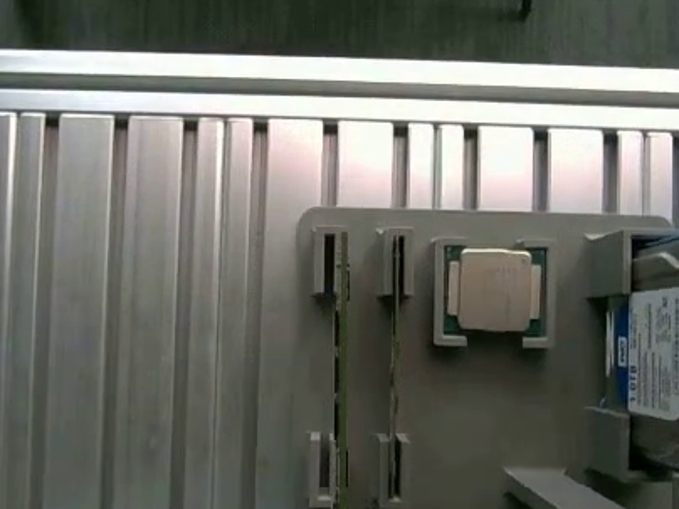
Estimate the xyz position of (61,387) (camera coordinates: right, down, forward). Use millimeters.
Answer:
(-156, 74, 358)

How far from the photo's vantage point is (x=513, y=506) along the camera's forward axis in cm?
35.4

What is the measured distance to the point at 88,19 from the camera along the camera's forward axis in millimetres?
1269

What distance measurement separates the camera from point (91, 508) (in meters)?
0.350

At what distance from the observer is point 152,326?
14.35 inches

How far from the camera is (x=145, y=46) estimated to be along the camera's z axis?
126.5 cm

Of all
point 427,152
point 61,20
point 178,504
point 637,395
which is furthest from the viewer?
point 61,20

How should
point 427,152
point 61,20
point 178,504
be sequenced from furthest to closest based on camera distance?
point 61,20 → point 427,152 → point 178,504

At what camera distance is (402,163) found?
0.388 metres

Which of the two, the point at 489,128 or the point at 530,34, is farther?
the point at 530,34

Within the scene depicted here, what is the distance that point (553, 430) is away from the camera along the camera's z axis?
1.186 feet

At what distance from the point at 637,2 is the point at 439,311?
1228 mm

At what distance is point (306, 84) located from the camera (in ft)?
1.279

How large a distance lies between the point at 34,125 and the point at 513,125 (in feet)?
0.898

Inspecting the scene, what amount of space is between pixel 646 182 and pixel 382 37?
98.1 centimetres

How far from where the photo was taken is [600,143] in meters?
0.392

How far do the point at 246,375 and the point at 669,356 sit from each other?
21.1 cm

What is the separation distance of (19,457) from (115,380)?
6.9 cm

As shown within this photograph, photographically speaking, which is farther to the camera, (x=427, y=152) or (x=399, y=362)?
(x=427, y=152)

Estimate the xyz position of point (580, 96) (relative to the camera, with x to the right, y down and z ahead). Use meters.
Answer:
(0.139, -0.090, 0.397)

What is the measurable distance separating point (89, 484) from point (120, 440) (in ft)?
0.097

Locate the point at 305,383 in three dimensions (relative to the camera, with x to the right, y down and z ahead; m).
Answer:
(-0.019, 0.072, 0.361)

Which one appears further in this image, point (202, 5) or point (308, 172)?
point (202, 5)
